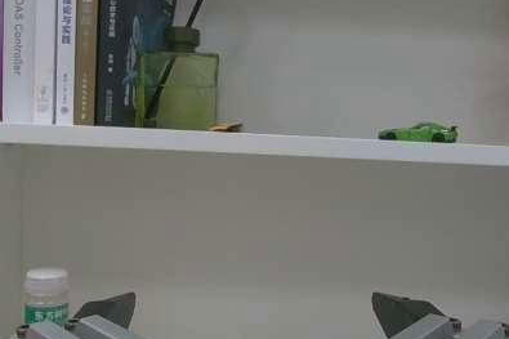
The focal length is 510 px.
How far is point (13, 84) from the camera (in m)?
0.496
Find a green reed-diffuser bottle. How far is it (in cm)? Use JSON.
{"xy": [177, 89], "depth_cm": 55.9}
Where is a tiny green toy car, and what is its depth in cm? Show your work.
Position in the image: (440, 130)
Edge pixels: (379, 132), (456, 132)
Apparent span = 456 - 379 = 77 px
Physical span ≈ 8.4 cm
Distance = focal length · physical span / apparent span = 510 · 8.4 / 77 = 55.6 cm
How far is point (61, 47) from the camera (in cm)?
48.9
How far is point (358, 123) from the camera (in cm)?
69.4
